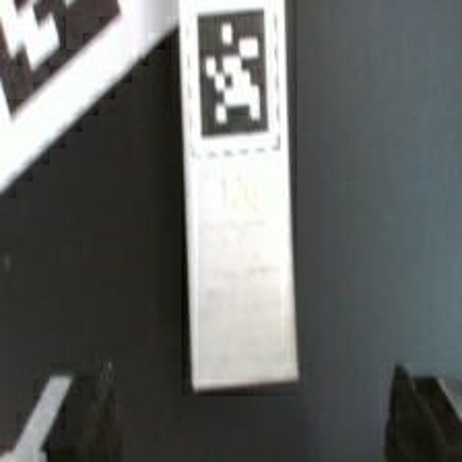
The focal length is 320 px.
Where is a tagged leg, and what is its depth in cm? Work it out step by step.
Position in the image: (244, 227)
Edge pixels: (186, 196), (289, 192)
Span in pixels = sqrt((289 - 186)^2 + (196 - 192)^2) = 103 px
Actual span ≈ 3.0 cm
Distance = focal length * actual span / span in pixels = 320 * 3.0 / 103 = 9.3 cm
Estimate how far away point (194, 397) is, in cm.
12.4
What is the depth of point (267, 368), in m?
0.094
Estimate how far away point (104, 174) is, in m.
0.125
